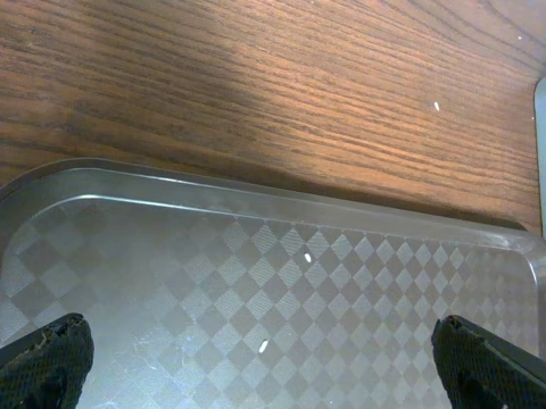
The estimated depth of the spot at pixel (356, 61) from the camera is 25.3cm.
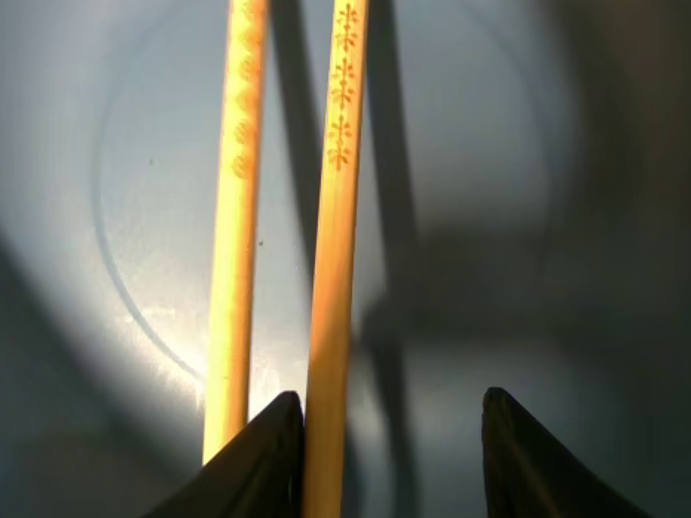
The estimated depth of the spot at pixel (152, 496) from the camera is 12.0cm.
